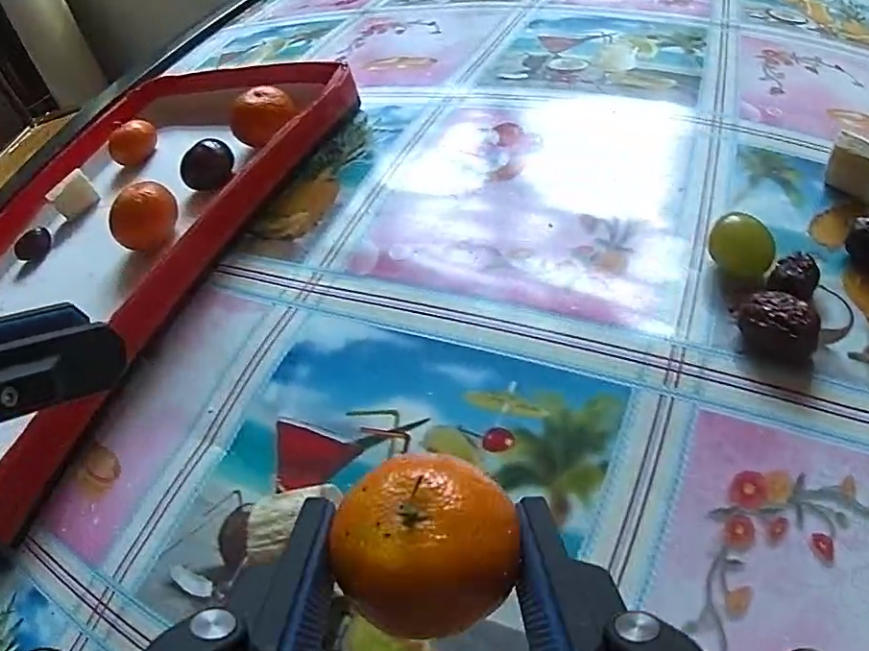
Question: Would turning the camera left reduce the error in centring the red-rimmed white tray at (147, 278)?
Answer: Yes

Question: Turning the image 90 degrees counterclockwise, in which half would the red-rimmed white tray at (147, 278) land, top or bottom?
Answer: Bottom

